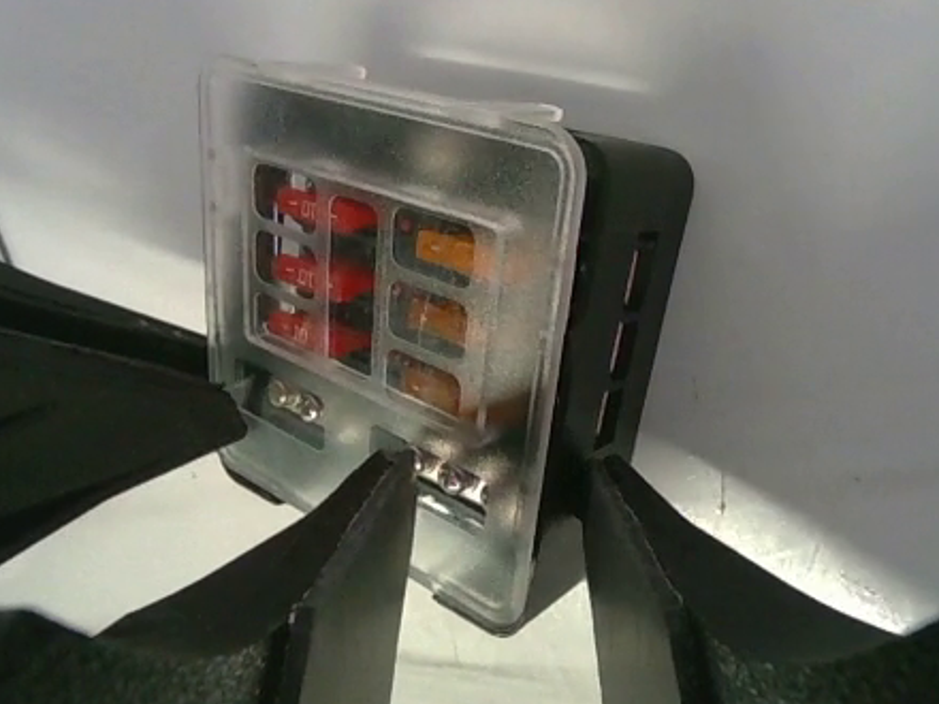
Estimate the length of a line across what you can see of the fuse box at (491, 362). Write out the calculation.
Physical size ≈ 9.2 cm
Edges: (211, 298), (643, 397)
Size in the image = √((643 - 211)² + (397 - 298)²) = 443 px
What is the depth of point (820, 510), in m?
0.158
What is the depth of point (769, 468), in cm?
16.2
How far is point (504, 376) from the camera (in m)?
0.139
